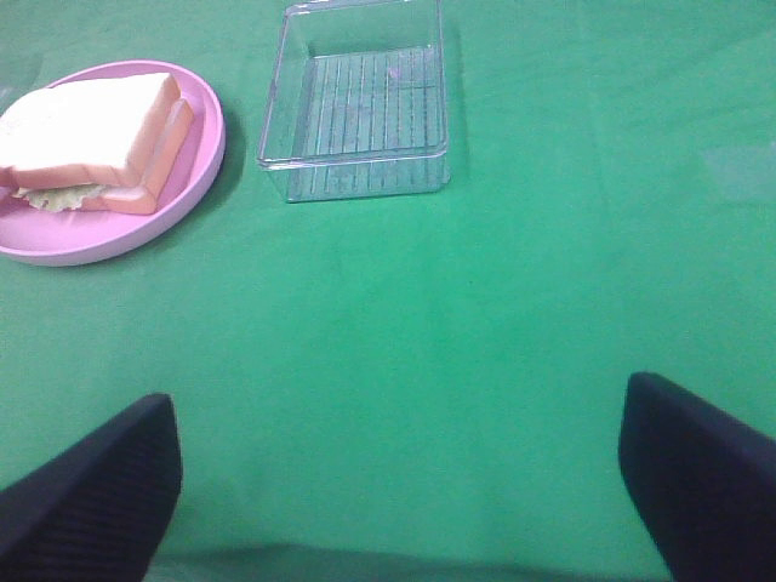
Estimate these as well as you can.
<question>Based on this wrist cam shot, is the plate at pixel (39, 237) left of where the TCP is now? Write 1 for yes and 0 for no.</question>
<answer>1</answer>
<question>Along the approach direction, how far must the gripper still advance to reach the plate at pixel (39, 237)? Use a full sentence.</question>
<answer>The forward offset of the plate at pixel (39, 237) from the gripper's fingertips along the approach axis is 33.0 cm.</answer>
